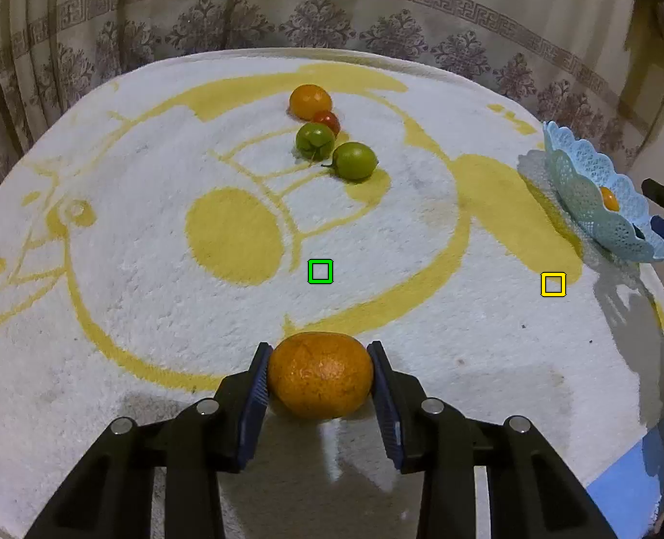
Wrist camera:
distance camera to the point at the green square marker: 15.7 cm
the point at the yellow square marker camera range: 18.1 cm
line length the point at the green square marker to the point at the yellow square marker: 17.6 cm
